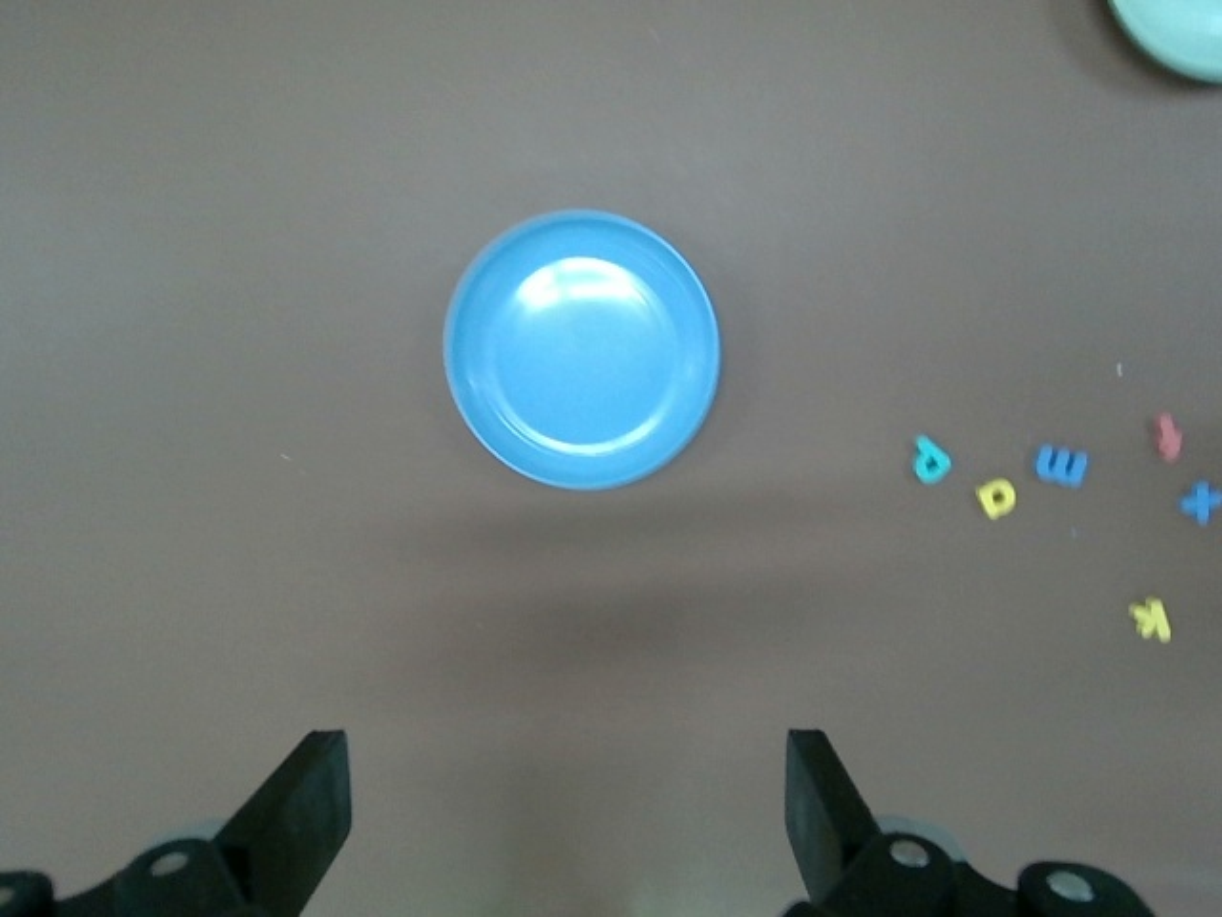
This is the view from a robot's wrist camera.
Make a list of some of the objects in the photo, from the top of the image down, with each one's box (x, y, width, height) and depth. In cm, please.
1. blue plate: [445, 210, 275, 279]; 54.9 cm
2. blue letter: [913, 436, 40, 49]; 56.0 cm
3. blue letter: [1035, 445, 53, 44]; 55.7 cm
4. yellow letter: [976, 478, 40, 42]; 56.5 cm
5. yellow letter: [1130, 596, 40, 48]; 57.8 cm

